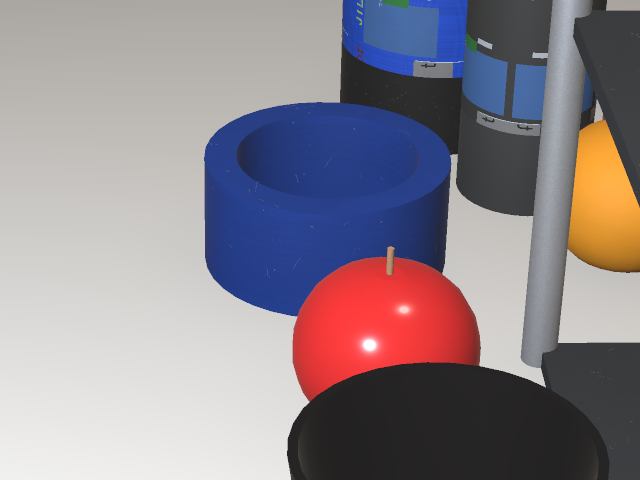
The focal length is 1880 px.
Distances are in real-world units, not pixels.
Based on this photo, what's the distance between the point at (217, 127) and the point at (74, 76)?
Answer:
Roughly 9 cm in a straight line.
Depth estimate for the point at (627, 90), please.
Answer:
Depth: 61 cm.
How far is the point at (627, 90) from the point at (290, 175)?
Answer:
24 cm or so.
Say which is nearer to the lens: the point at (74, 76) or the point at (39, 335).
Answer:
That's the point at (39, 335).
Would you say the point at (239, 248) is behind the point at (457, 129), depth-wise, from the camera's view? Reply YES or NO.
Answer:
NO
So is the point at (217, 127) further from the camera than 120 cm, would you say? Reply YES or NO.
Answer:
NO
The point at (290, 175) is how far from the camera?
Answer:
Its depth is about 82 cm.
